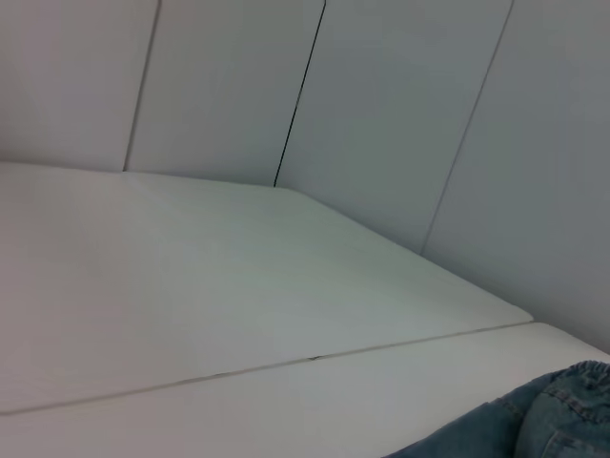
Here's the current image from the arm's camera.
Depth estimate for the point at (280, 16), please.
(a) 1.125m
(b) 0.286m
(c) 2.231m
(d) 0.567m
a
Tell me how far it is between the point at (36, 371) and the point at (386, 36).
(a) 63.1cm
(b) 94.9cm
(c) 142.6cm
b
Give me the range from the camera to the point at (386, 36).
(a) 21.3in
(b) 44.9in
b
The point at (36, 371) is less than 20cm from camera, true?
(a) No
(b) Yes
a
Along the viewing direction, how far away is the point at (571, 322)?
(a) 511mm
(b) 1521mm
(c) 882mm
c
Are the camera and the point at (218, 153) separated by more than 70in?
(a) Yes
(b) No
b
